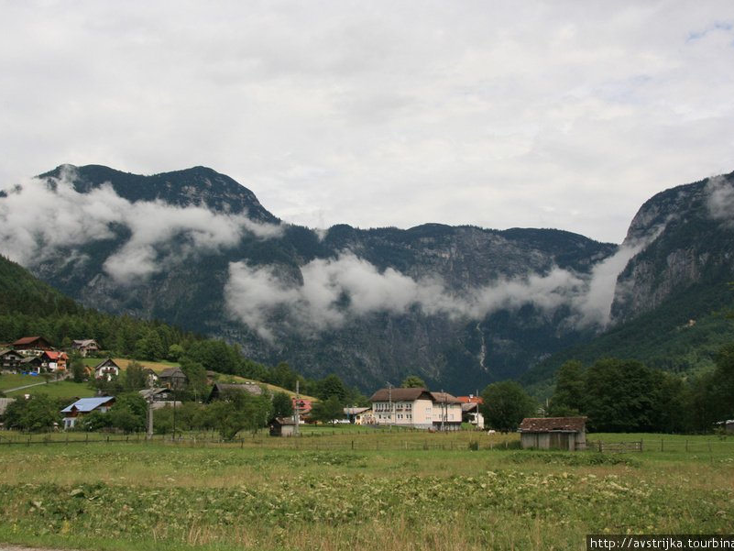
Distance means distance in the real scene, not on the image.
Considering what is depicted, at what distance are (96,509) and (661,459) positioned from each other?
36.7 metres

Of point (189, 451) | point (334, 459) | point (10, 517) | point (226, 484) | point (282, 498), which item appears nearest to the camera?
point (10, 517)

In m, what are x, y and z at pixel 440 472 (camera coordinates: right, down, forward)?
(4.26, 11.52, 34.33)

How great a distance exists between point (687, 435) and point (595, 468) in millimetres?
46355

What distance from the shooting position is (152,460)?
142ft

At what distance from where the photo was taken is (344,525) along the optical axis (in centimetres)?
1818

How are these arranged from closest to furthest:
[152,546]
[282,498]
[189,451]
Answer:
[152,546] < [282,498] < [189,451]

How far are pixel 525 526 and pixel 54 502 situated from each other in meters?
16.4

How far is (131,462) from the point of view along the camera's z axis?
137ft

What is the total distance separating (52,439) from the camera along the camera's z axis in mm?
68978

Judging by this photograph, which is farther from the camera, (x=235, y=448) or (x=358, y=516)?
(x=235, y=448)

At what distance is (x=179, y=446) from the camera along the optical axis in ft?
205

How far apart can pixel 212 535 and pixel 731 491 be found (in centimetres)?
2033

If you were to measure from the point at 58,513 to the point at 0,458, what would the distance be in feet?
97.1

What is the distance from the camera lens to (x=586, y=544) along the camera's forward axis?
627 inches

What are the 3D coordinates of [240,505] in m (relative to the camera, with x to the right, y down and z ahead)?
(-4.58, 8.32, 21.03)

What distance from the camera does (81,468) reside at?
36.8 m

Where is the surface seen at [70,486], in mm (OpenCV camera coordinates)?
(-12640, 8984, 24551)

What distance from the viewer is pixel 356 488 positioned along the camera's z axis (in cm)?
2613

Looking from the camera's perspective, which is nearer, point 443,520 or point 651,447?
point 443,520

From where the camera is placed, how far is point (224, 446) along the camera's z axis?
64.8m

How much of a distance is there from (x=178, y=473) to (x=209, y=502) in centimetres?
1324

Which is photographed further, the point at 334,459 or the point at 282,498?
the point at 334,459
